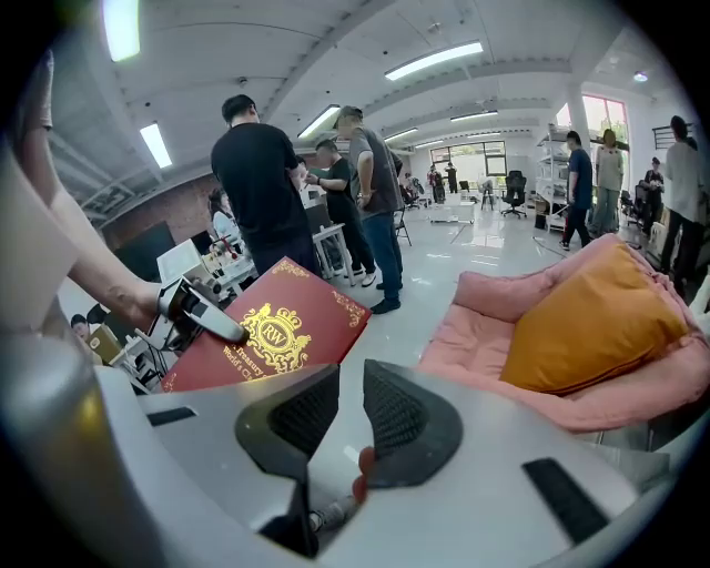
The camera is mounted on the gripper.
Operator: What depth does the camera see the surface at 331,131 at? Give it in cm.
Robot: 324.2 cm
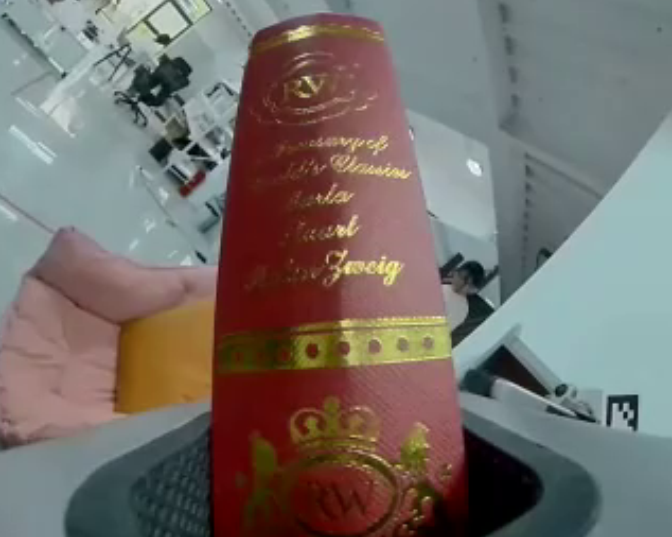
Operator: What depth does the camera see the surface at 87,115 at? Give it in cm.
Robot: 253.1 cm
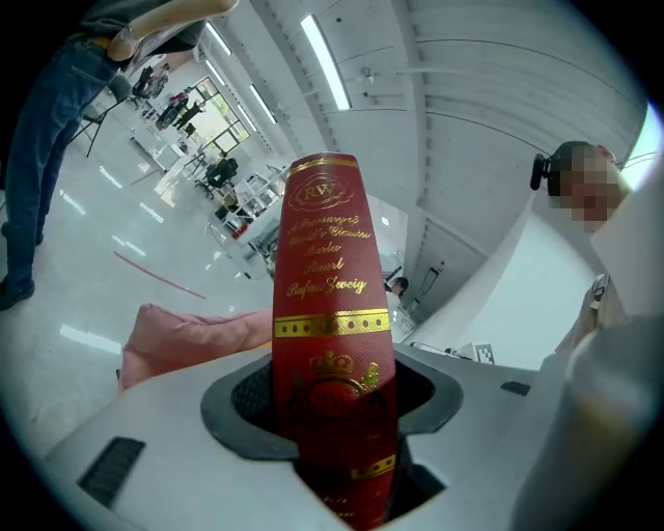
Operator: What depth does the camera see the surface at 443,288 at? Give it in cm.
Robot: 307.2 cm
